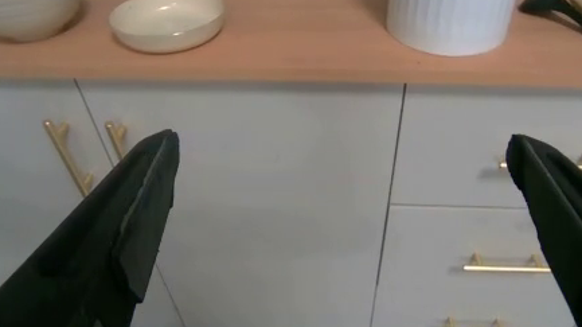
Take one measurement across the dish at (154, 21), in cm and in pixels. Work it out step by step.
Real size: about 12.2 cm
Edge pixels: (109, 21), (223, 21)
Size in the image = 223 - 109 = 114 px
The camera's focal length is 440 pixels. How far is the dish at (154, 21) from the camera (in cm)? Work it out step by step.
Distance = focal length * real size / size in the image = 440 * 12.2 / 114 = 47.1 cm
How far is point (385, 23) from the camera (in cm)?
50.9
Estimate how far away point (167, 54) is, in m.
0.451
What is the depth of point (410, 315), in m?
0.766
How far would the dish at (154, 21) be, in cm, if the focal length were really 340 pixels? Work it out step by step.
Distance = focal length * real size / size in the image = 340 * 12.2 / 114 = 36.4 cm
